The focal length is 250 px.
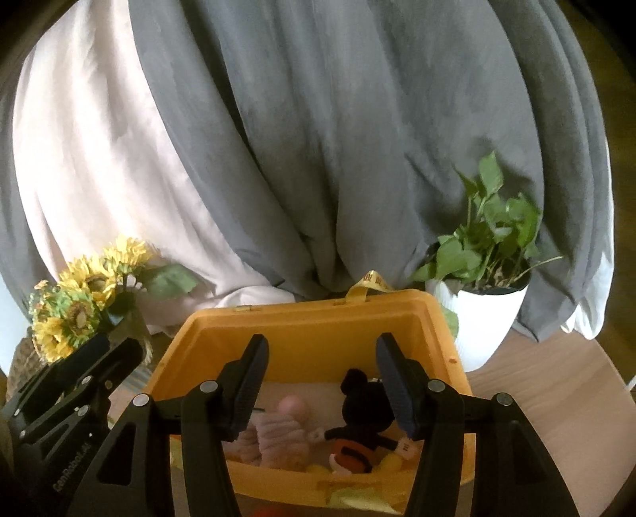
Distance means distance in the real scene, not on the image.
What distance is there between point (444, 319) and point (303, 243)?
239 mm

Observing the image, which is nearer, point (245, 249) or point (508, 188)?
point (508, 188)

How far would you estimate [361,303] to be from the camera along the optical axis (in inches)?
9.77

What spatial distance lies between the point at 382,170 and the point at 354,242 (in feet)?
0.380

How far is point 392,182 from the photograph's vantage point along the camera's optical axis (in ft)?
0.902

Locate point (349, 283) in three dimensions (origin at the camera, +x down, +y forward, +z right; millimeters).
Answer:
(18, 420, 47)

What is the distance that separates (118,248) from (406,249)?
0.425m

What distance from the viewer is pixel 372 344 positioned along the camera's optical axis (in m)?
0.265

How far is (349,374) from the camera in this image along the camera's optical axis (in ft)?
0.925

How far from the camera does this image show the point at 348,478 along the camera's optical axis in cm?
10.5

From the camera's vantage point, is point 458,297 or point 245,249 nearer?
point 458,297

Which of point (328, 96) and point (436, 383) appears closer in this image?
point (436, 383)

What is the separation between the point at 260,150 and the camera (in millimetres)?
278

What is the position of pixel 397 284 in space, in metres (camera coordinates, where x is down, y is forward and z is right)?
(0.018, 0.376, 0.120)

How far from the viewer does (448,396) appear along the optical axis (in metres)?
0.064

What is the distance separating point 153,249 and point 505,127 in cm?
54.4

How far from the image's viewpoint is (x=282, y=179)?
1.007 feet

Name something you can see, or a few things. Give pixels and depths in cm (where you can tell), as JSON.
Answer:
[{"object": "orange plastic bin", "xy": [310, 318], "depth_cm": 25.8}, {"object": "black mouse plush toy", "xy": [366, 410], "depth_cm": 22.4}, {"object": "white pot", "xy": [485, 299], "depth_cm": 20.2}, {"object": "pink egg-shaped sponge", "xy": [293, 406], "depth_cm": 25.2}, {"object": "fluffy pale ring", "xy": [278, 438]}]
